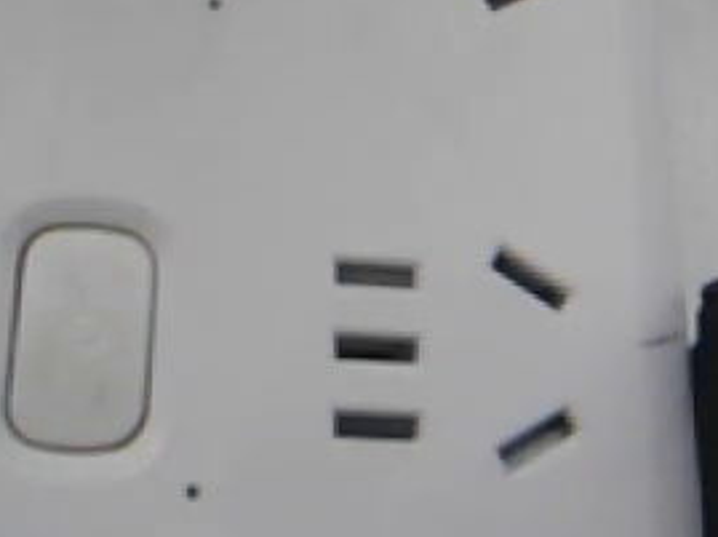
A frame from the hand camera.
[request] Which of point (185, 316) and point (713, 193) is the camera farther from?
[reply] That's point (713, 193).
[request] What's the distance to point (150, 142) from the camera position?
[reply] That's 0.113 m.
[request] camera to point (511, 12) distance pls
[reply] Point (511, 12) sits about 0.124 m away.
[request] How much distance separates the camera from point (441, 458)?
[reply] Roughly 0.115 m.
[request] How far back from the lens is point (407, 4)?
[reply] That's 0.121 m.
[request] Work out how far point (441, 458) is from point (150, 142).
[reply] It's about 0.036 m.
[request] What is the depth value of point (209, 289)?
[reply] Approximately 0.112 m.
